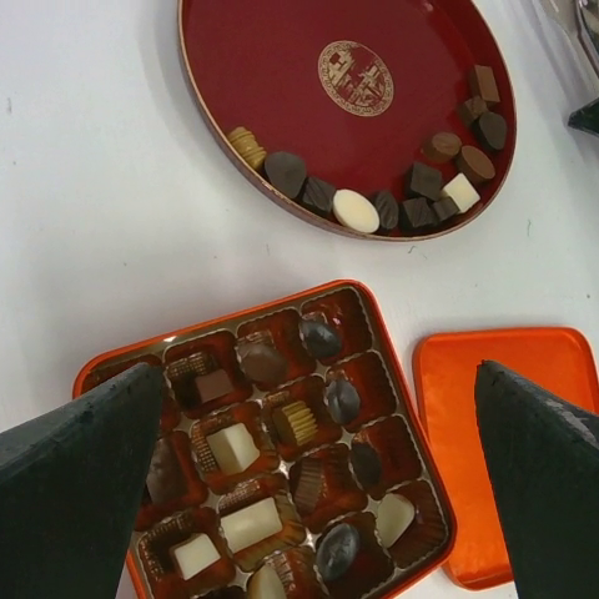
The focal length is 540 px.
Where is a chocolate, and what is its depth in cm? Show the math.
Position in the image: (282, 165)
Endpoints: (264, 162), (304, 182)
Size in pixels = √((304 − 264)² + (182 − 162)²) = 45 px
True size ≈ 3.1 cm
Distance = focal length × true size / size in pixels = 540 × 3.1 / 45 = 37.2 cm
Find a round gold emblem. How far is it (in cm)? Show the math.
Position in the image: (352, 71)
Endpoints: (325, 47), (386, 108)
Size in pixels = √((386 − 325)² + (108 − 47)²) = 86 px
True size ≈ 7.0 cm
Distance = focal length × true size / size in pixels = 540 × 7.0 / 86 = 44.0 cm
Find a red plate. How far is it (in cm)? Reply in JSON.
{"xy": [352, 121], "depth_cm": 43.5}
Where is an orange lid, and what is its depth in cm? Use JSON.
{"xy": [544, 355], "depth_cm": 46.6}
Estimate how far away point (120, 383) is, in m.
0.12
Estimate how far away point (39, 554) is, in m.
0.08
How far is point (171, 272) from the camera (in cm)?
35.0
